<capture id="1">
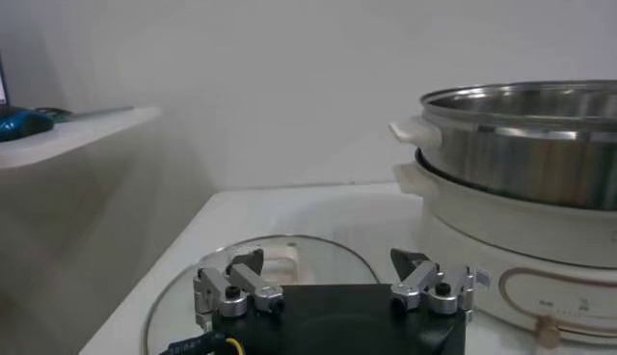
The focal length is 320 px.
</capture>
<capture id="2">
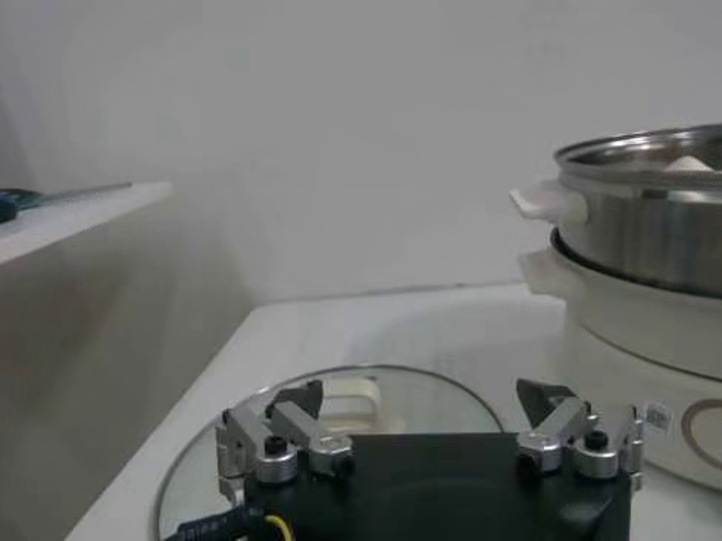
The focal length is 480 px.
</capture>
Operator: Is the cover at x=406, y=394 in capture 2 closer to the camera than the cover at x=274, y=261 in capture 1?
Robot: no
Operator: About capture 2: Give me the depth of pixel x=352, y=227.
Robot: approximately 73.0 centimetres
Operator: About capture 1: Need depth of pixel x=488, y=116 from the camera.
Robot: approximately 27.3 centimetres
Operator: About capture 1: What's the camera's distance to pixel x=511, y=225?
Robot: approximately 28.9 centimetres
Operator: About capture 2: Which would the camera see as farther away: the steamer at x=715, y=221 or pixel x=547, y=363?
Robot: pixel x=547, y=363
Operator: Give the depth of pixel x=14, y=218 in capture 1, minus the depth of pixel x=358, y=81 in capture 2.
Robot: 15.4 centimetres
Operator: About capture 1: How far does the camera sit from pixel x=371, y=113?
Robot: approximately 68.2 centimetres
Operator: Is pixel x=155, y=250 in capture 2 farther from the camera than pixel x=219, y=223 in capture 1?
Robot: yes
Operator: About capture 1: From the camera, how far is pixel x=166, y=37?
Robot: approximately 64.1 centimetres
